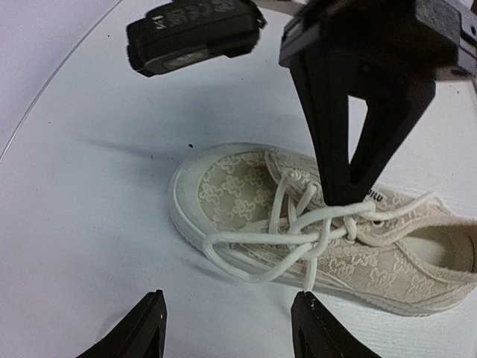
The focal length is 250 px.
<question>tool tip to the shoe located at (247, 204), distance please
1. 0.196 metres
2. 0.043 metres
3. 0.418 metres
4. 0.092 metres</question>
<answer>4. 0.092 metres</answer>
